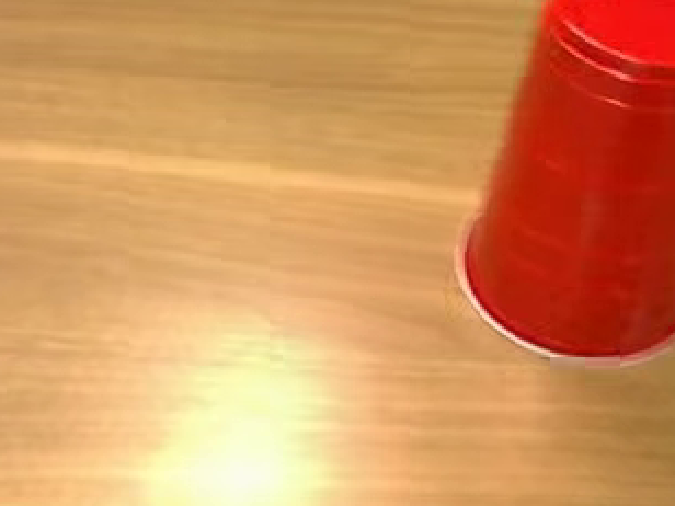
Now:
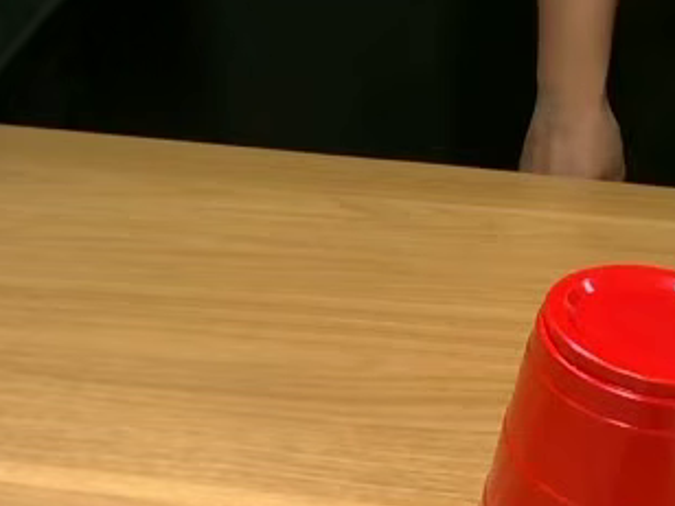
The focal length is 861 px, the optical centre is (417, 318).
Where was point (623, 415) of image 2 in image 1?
[618, 94]
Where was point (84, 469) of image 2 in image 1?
[136, 152]
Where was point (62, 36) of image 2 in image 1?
out of view
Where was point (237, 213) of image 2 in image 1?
out of view
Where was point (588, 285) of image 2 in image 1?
out of view
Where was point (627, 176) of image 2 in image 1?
out of view
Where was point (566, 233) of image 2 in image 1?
out of view
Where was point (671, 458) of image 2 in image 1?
[656, 132]
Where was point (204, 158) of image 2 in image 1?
out of view
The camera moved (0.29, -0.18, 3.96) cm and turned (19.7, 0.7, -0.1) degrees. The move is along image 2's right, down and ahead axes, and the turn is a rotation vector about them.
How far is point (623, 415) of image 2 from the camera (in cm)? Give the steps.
Same point in image 1: (618, 94)
Lens distortion: small
With the camera's turn undone = (618, 94) rotated by (-19.7, -0.7, 0.1) degrees = (601, 396)
Shift in x = 601 − 623 = -22 px
Pixels from centre = 601 − 417 = 184 px
Depth = (focal length × move right − pixels from centre × move ahead) / shift = (861 × 0.29 − 184 × 3.96) / (-22) = (249.69 − 728.64) / (-22) = -478.95 / (-22) = 21.8 cm
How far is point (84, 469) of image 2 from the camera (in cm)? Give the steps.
Same point in image 1: (136, 152)
Lens distortion: small
With the camera's turn undone = (136, 152) rotated by (-19.7, -0.7, 0.1) degrees = (126, 451)
Shift in x = 126 − 84 = 42 px
Pixels from centre = 126 − 417 = -291 px
Depth = (focal length × move right − pixels from centre × move ahead) / shift = (861 × 0.29 − (-291) × 3.96) / 42 = (249.69 − (-1152.36)) / 42 = 1402.05 / 42 = 33.4 cm
